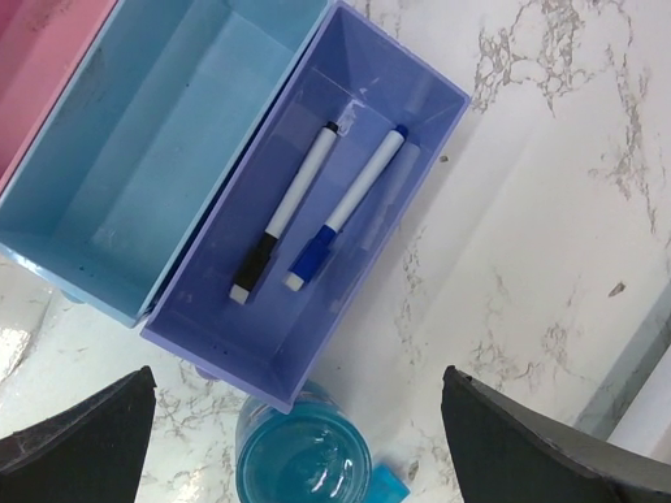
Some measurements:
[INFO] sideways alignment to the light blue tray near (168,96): Left: 7.1 centimeters
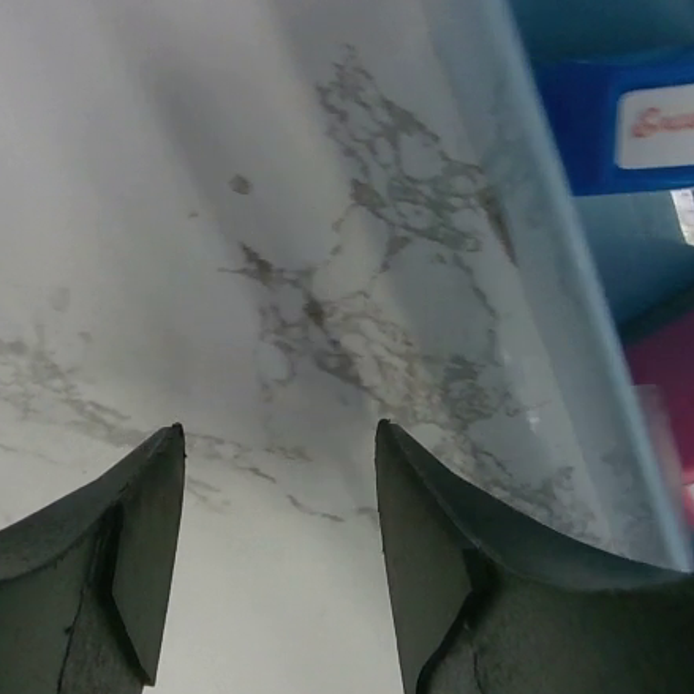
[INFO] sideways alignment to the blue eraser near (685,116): Right: 5.5 centimeters
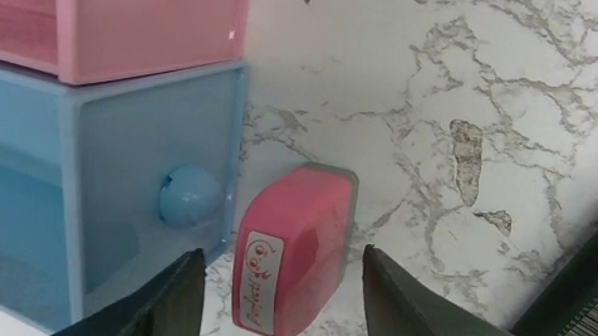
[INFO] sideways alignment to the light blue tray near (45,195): Left: 10.1 centimeters
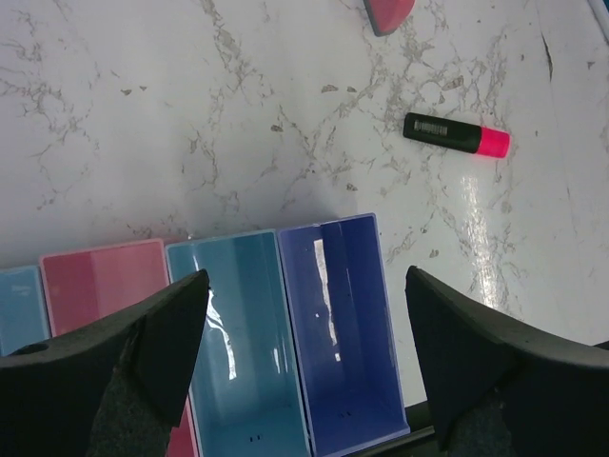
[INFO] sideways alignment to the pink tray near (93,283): Left: 17.1 centimeters
